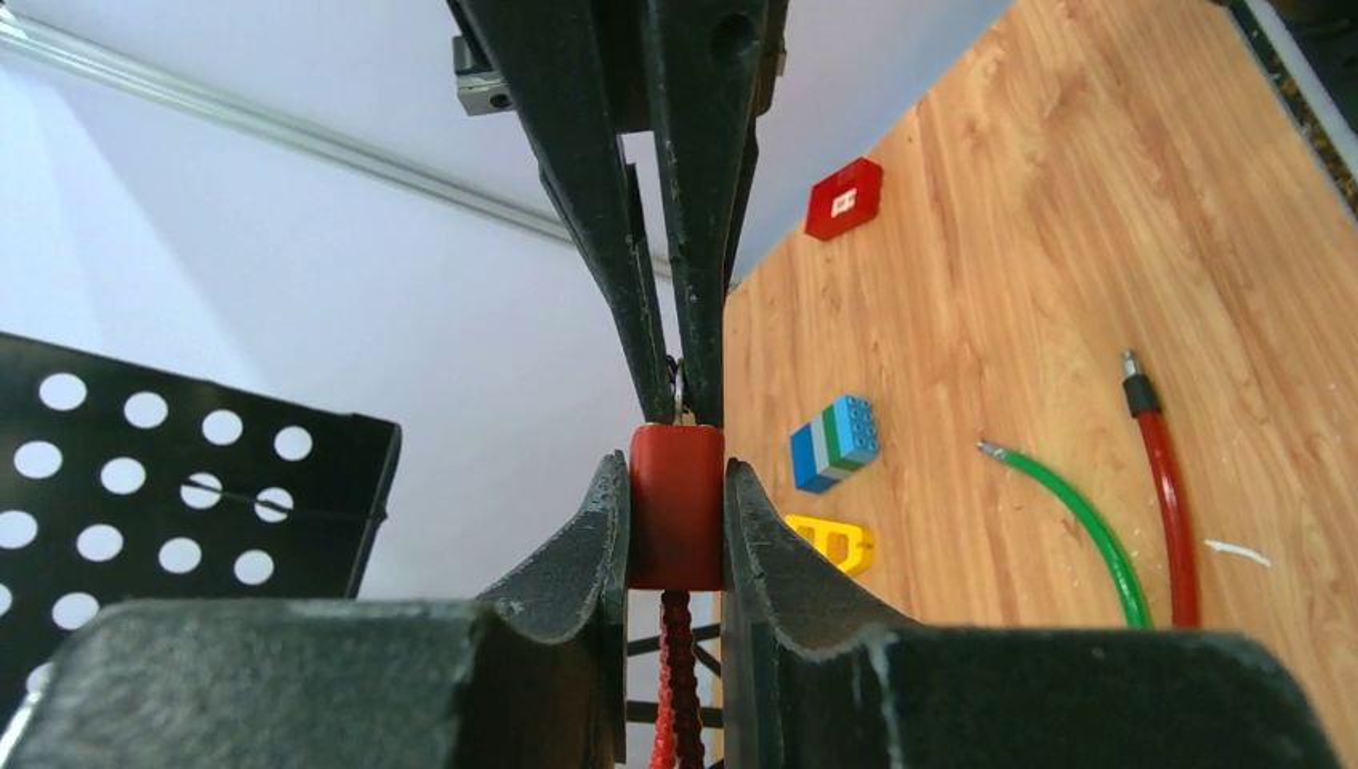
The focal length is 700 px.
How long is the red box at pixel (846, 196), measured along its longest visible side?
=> 10.6 centimeters
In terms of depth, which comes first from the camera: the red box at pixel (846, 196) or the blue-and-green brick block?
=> the blue-and-green brick block
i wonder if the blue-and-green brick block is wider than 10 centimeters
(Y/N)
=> N
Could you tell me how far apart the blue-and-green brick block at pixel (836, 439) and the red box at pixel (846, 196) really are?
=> 30.2 centimeters
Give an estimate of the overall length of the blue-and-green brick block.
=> 10.3 centimeters
